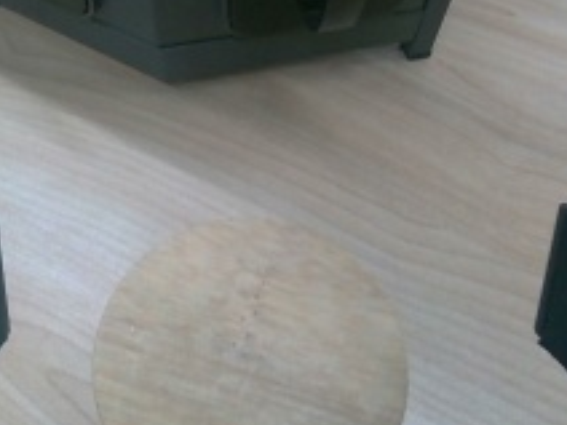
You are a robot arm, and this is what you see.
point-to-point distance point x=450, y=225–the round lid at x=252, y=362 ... 0.140 m
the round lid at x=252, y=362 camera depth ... 0.118 m
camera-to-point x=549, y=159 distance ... 0.259 m
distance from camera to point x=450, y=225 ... 0.236 m
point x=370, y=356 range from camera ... 0.121 m
